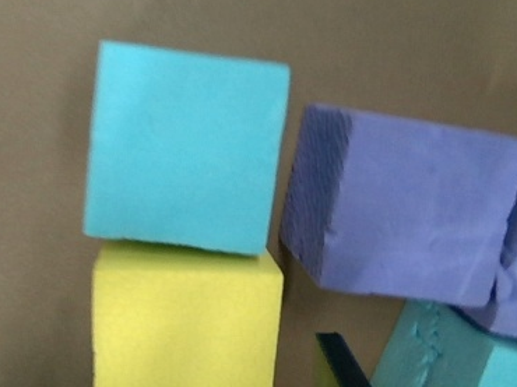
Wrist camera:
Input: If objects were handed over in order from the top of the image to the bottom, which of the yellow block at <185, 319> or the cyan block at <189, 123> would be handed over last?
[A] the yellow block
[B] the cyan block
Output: [A] the yellow block
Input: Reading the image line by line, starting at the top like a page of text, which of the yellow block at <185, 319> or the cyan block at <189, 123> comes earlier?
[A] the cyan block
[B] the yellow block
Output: [A] the cyan block
